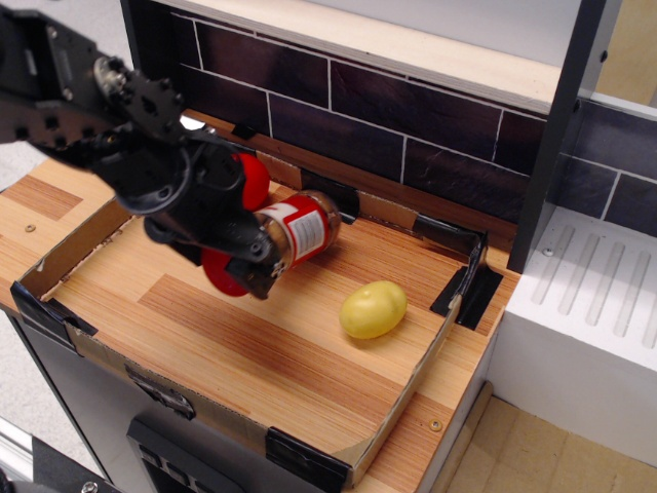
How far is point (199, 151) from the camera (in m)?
0.298
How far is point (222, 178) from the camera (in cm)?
32.1
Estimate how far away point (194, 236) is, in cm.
32.2
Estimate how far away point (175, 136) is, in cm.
27.9
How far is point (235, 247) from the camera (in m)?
0.321
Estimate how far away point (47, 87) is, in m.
0.208
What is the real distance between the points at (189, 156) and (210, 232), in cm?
4.8
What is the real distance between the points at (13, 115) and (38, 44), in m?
0.027
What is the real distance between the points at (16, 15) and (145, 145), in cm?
7.5
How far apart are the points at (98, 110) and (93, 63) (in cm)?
1.9
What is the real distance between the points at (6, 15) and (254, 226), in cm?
15.3
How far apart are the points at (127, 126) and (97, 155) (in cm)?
1.8
